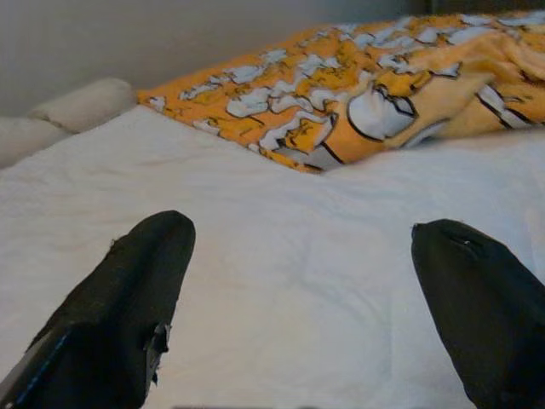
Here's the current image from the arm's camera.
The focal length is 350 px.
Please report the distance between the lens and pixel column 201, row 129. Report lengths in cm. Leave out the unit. 81.6
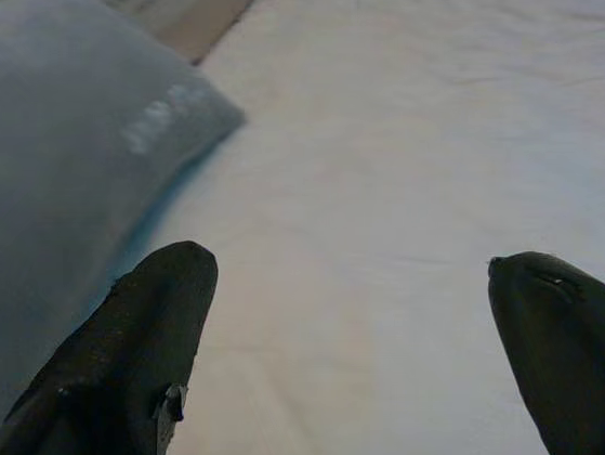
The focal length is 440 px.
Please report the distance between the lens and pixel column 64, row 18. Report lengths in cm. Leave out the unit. 39.1
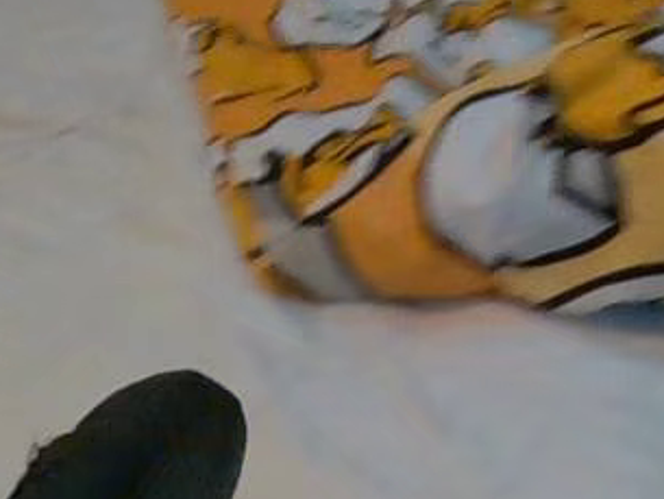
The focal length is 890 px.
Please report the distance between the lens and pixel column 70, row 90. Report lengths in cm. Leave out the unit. 74.6
